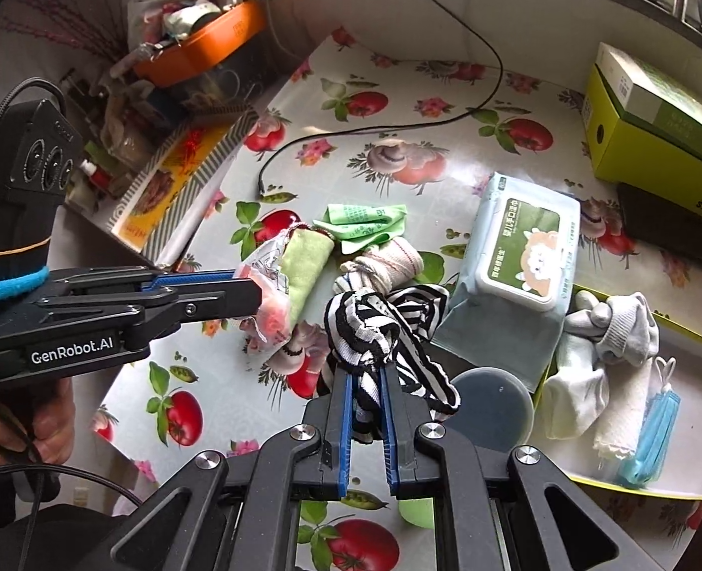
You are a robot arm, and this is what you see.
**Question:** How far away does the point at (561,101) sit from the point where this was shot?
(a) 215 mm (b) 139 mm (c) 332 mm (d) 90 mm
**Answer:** c

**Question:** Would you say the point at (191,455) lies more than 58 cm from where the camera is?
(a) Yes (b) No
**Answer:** b

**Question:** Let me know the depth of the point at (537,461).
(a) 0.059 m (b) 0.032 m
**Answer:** a

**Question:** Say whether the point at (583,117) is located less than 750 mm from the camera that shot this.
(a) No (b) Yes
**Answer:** b

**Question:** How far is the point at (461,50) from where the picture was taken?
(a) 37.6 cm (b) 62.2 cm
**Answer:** a

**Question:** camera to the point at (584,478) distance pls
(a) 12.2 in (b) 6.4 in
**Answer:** b

